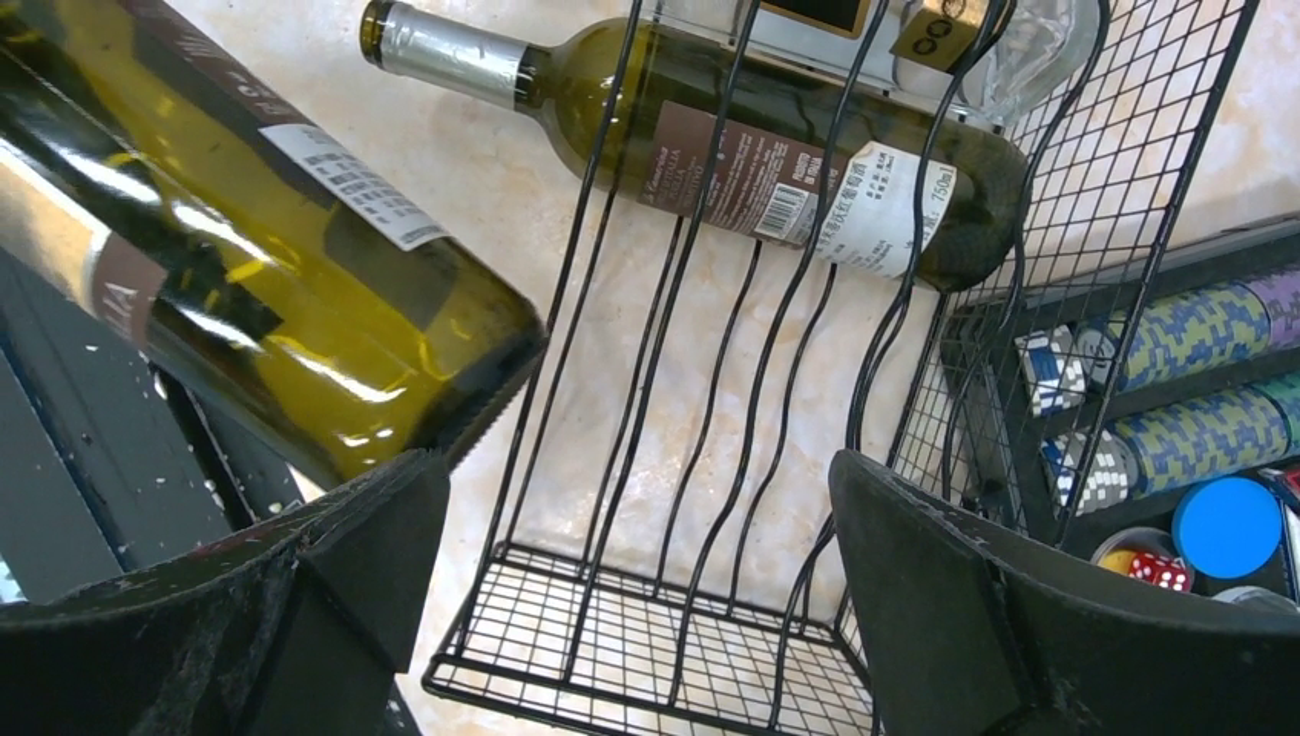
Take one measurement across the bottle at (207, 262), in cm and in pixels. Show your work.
True size: about 6.5 cm
Opposite edges: (140, 347), (316, 127)
Apparent size = sqrt((316 - 140)^2 + (347 - 127)^2) = 282 px
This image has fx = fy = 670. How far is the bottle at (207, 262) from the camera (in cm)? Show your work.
Distance from the camera = focal length * true size / apparent size = 670 * 6.5 / 282 = 15.4 cm
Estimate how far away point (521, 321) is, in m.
0.159
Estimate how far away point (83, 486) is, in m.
0.352
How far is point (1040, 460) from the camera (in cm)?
31.7
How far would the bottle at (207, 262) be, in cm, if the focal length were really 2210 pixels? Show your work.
Distance from the camera = focal length * true size / apparent size = 2210 * 6.5 / 282 = 50.9 cm
